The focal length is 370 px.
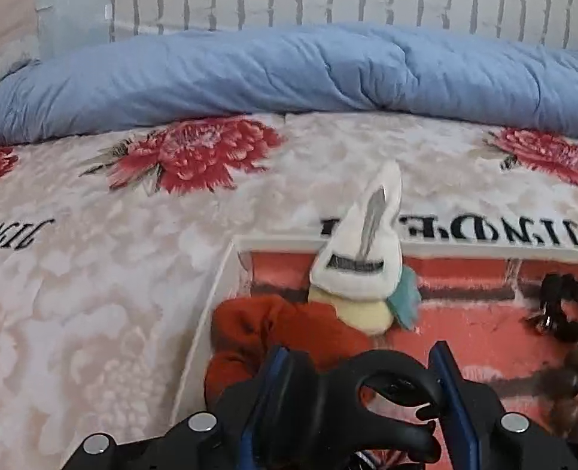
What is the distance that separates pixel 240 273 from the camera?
0.26 m

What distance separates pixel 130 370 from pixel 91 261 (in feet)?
0.45

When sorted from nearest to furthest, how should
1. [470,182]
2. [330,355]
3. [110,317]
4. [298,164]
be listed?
[330,355] → [110,317] → [470,182] → [298,164]

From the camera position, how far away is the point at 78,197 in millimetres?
413

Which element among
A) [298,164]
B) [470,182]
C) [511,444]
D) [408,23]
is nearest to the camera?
[511,444]

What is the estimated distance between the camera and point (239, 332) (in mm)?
184

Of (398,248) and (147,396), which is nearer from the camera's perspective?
(147,396)

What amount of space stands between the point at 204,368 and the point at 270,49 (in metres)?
0.56

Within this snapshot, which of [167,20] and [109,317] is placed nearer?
[109,317]

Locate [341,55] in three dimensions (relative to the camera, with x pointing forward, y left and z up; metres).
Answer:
(0.568, -0.076, 0.303)

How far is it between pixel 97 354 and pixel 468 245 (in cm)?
26.7

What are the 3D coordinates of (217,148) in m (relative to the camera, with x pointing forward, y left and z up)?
(0.489, 0.099, 0.116)

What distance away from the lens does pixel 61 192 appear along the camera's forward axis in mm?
436

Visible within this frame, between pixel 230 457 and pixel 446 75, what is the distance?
2.115ft

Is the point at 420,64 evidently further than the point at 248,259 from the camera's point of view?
Yes

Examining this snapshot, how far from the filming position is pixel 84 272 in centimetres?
28.7

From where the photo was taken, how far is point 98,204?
391mm

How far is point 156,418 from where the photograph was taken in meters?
0.17

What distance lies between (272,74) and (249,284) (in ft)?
1.44

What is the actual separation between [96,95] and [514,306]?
2.377 feet

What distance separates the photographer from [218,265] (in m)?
0.28

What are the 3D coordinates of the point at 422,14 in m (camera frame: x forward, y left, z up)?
(0.846, -0.335, 0.622)

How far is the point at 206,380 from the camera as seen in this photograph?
17.6 centimetres
